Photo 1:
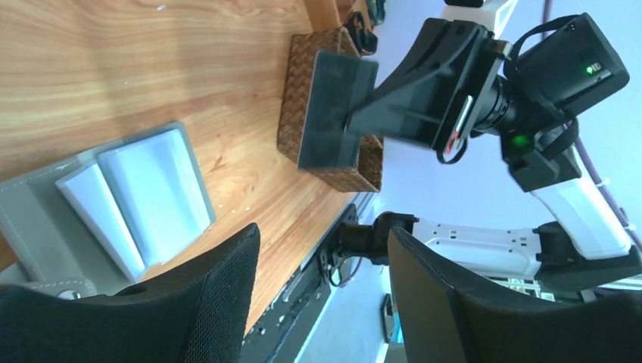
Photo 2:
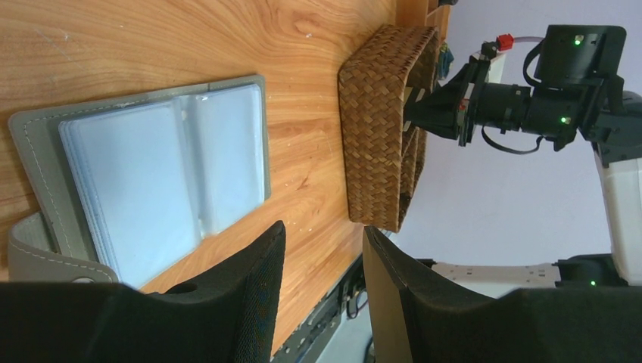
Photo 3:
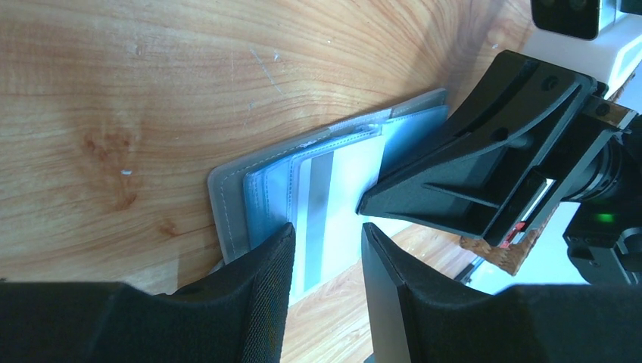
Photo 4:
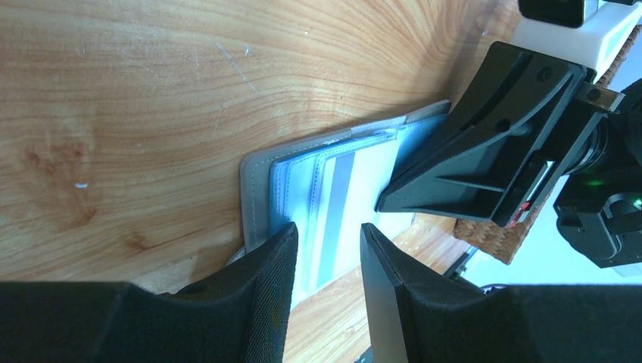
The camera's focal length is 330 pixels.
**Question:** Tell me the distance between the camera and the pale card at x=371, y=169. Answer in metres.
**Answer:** About 0.176m.

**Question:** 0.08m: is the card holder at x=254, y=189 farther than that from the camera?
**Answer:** Yes.

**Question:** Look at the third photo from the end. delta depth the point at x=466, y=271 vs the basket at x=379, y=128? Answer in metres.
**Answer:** About 0.157m.

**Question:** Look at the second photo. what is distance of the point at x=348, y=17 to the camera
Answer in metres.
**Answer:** About 0.374m.

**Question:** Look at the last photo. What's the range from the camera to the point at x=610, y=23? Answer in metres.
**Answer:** About 0.171m.

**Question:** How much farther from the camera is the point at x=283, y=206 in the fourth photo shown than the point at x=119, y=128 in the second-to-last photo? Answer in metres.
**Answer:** 0.055m.

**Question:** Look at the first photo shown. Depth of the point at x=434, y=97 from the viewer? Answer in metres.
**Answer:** About 0.270m.

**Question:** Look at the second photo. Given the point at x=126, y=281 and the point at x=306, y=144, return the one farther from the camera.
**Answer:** The point at x=306, y=144.

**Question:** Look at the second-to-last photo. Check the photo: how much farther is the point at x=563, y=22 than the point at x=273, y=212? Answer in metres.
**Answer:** About 0.042m.

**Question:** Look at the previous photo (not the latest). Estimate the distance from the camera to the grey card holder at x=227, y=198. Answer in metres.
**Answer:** About 0.120m.

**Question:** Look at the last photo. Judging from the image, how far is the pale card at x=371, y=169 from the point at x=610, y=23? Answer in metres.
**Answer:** About 0.148m.

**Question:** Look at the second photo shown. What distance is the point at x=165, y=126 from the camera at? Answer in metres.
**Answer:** About 0.174m.

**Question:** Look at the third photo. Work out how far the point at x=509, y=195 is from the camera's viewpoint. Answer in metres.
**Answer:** About 0.182m.

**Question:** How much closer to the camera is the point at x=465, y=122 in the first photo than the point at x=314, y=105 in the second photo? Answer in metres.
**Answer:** 0.075m.

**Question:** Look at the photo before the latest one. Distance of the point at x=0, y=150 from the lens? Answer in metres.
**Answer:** About 0.071m.

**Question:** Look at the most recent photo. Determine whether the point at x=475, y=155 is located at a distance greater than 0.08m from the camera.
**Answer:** Yes.

